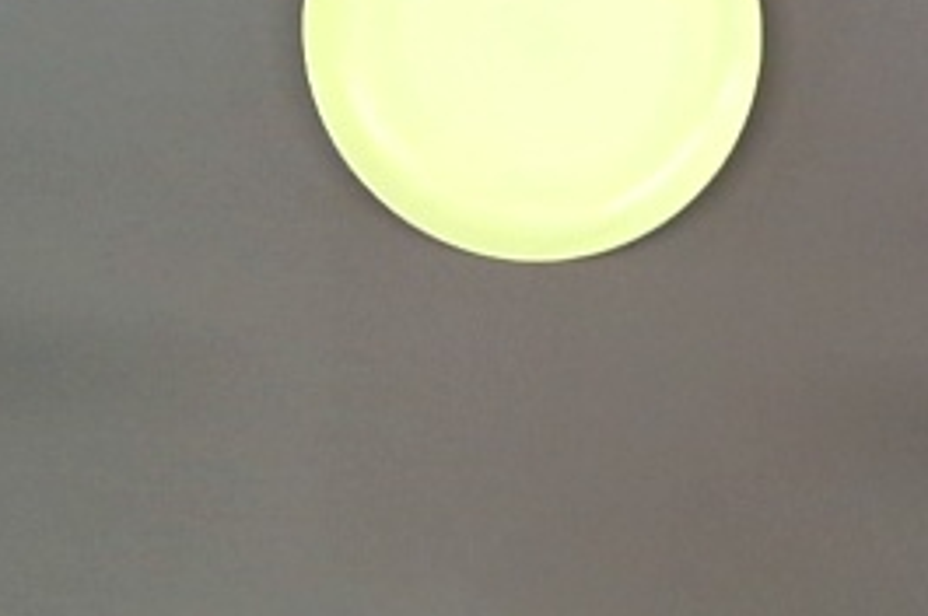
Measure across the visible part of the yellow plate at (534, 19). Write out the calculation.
Real size ≈ 18.5 cm
Edges: (302, 33), (758, 33)
Apparent size = 758 - 302 = 456 px
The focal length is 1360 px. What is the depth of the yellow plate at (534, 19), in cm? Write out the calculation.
Distance from the camera = focal length · real size / apparent size = 1360 · 18.5 / 456 = 55.2 cm
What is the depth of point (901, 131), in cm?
57.4
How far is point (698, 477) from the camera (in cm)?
61.3
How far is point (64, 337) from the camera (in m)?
0.594
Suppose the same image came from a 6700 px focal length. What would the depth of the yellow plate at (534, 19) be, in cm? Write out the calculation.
Distance from the camera = focal length · real size / apparent size = 6700 · 18.5 / 456 = 271.8 cm
